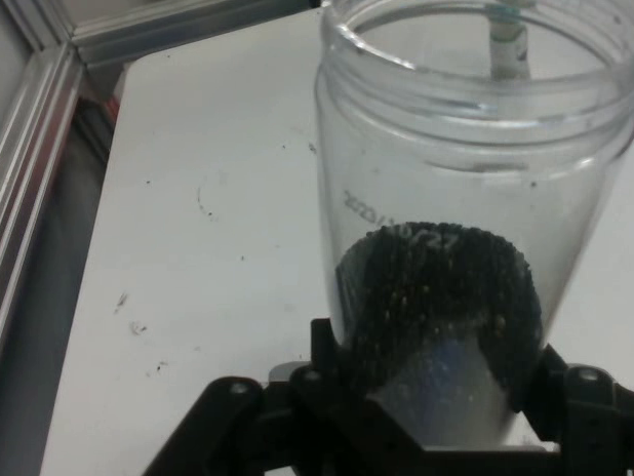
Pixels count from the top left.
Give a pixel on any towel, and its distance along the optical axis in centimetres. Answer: No towel visible.
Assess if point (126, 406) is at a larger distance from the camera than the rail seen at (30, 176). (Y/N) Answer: N.
